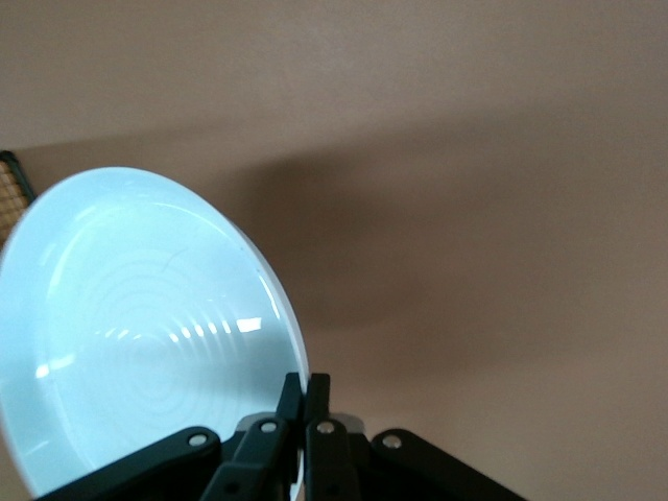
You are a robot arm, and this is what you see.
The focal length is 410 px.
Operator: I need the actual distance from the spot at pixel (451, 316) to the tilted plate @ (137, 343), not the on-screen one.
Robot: 35.5 cm
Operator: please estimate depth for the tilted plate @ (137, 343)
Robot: 20.2 cm
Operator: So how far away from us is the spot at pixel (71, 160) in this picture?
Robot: 42.6 cm
